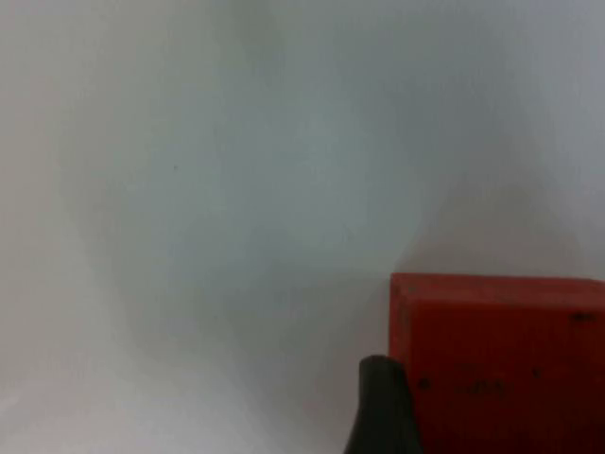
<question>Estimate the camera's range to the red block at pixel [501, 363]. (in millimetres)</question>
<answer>Approximately 104 mm</answer>
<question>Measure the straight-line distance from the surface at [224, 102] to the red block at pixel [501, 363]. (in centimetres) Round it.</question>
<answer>Approximately 9 cm</answer>
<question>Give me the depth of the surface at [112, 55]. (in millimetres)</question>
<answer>Approximately 151 mm</answer>
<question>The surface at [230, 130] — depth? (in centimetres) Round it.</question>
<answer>Approximately 15 cm</answer>
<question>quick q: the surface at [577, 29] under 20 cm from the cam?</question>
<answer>Yes</answer>
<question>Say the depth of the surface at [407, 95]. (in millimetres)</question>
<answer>Approximately 144 mm</answer>
